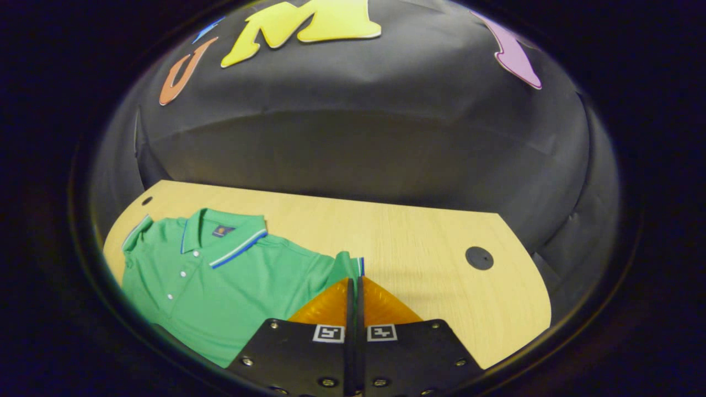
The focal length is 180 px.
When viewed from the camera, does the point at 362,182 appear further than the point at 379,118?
Yes

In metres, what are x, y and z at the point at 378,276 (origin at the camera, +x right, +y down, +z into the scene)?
(0.027, 0.092, 0.180)

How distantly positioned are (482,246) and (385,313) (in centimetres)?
23.7

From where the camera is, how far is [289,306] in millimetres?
141

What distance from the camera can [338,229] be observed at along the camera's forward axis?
0.252 metres

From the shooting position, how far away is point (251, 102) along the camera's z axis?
0.747 feet

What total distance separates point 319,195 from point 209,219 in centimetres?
22.2

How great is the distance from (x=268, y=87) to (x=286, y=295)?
348 mm

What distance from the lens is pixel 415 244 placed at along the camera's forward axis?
230mm

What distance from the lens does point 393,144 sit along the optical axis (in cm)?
26.3

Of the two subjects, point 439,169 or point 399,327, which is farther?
point 439,169

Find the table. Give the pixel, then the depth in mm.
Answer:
(419, 247), 224 mm

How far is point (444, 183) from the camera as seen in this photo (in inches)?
11.76

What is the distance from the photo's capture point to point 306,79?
0.204m

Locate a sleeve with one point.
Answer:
(347, 264)

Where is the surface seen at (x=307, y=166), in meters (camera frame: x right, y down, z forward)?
(-0.084, -0.076, 0.303)

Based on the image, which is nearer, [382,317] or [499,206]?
[382,317]

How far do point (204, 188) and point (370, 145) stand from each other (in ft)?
1.341

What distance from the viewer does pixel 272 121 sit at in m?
0.250
